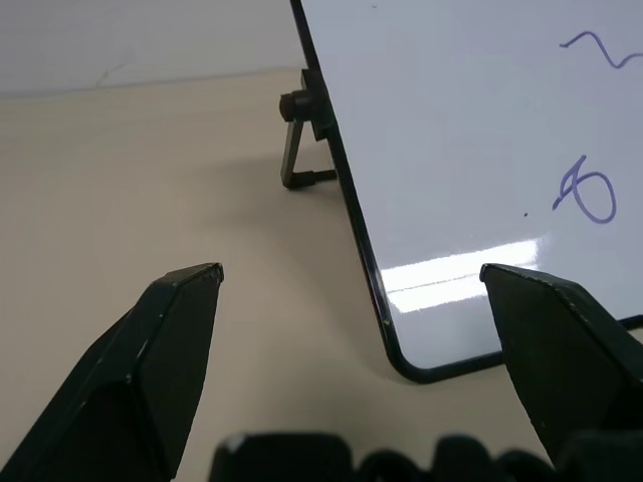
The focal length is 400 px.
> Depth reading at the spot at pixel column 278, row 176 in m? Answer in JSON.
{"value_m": 0.267}
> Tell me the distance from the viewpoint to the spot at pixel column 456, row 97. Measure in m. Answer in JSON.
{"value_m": 0.179}
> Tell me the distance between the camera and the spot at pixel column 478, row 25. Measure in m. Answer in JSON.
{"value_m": 0.194}
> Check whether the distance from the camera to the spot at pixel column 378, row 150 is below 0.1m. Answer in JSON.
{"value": false}
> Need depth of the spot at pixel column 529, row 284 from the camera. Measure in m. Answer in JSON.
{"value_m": 0.084}
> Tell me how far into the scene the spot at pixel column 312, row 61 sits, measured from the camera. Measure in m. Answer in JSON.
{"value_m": 0.174}
